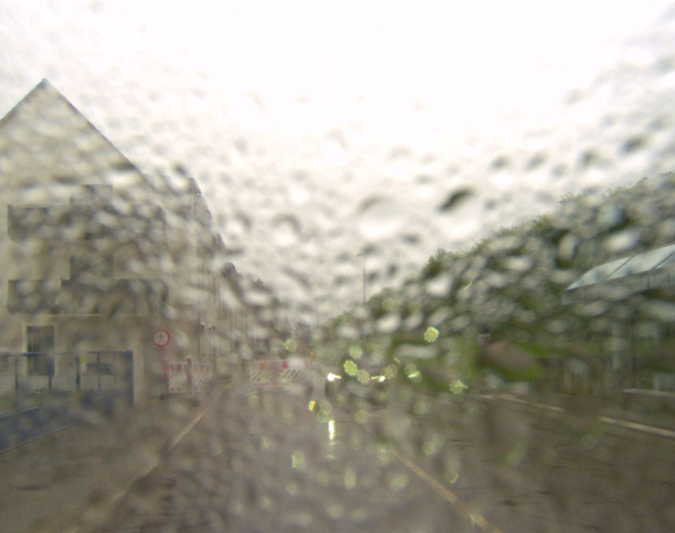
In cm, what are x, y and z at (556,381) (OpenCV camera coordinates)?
(621, 336, 1509)

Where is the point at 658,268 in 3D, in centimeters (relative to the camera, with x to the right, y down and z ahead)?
(538, 11, 935)

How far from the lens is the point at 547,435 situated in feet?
33.5

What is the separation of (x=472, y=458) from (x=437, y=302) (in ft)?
75.4

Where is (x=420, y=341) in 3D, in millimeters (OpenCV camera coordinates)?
(4840, 4613, 31338)

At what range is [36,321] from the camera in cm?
2056

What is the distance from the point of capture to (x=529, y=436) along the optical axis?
9.65 m

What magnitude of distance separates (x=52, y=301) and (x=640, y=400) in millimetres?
18988

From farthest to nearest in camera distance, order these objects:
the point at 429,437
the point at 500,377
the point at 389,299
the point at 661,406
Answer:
the point at 389,299 > the point at 500,377 > the point at 661,406 > the point at 429,437

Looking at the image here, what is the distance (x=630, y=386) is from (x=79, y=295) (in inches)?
712

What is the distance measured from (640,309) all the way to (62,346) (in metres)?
19.9

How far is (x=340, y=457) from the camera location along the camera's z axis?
763 cm

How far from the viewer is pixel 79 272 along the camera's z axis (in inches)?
832

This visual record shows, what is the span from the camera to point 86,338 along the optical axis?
20665 millimetres

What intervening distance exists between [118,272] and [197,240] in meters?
3.48

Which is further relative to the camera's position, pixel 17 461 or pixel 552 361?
pixel 552 361

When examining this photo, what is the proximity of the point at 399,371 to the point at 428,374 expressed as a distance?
3.96 metres

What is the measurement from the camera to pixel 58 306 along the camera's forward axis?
20.7 metres

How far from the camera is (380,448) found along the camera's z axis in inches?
326

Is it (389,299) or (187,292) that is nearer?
(187,292)

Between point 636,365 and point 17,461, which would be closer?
point 17,461

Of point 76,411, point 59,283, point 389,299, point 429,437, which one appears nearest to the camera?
point 429,437

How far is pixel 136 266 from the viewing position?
21375 mm
